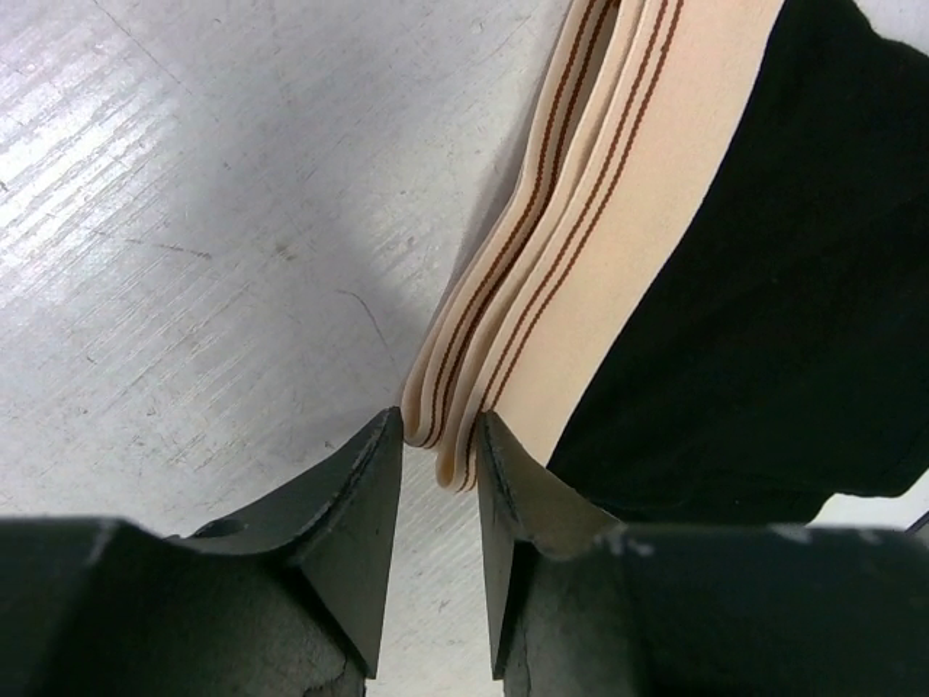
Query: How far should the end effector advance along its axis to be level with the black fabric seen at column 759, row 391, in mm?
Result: 31 mm.
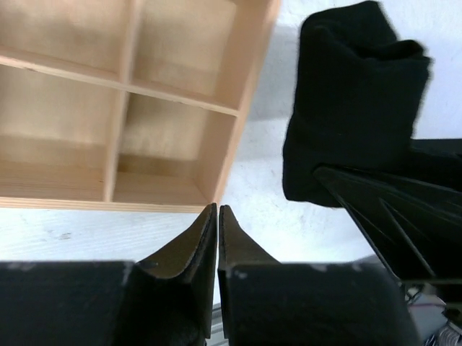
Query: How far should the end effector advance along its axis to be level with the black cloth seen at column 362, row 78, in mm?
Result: 21 mm.
